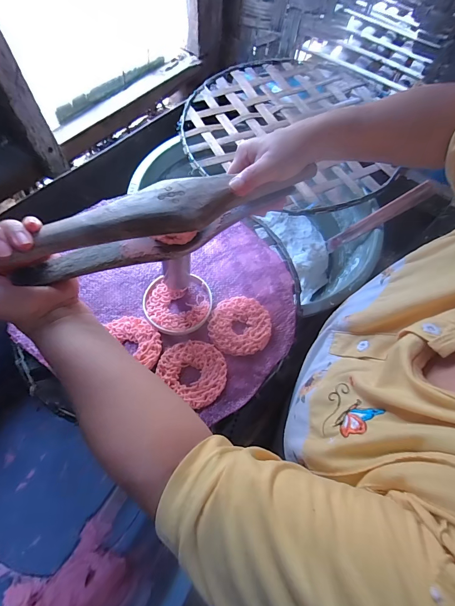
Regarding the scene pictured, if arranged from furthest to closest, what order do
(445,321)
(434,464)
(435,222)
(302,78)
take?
1. (302,78)
2. (435,222)
3. (445,321)
4. (434,464)

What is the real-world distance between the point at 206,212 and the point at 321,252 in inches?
13.08

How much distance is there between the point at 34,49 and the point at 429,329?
1448mm

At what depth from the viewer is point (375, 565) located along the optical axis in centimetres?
13.0

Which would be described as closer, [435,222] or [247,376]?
[247,376]

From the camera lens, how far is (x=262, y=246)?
0.458 m

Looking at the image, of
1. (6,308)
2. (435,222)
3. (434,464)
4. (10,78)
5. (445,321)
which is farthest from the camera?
(435,222)

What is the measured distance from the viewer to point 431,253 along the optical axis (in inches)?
11.45

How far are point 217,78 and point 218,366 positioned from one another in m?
0.608

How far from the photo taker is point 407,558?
0.412 ft

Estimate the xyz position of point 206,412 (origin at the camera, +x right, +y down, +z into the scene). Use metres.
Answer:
(-0.023, 0.118, 0.332)

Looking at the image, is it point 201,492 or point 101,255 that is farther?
point 101,255

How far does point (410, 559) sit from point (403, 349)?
12.6 centimetres

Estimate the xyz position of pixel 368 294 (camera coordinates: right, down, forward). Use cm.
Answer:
(15.3, -0.9, 33.7)

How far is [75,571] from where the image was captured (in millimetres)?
389

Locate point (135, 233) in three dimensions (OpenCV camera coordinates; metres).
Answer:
(-0.081, -0.062, 0.275)

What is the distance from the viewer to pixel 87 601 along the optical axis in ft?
1.229

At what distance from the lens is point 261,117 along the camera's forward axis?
1.980ft

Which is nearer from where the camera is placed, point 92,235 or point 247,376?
point 92,235

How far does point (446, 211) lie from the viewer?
0.532 meters

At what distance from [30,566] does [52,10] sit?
1396mm

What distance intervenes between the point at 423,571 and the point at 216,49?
0.941 meters

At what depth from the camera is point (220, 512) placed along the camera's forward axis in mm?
179
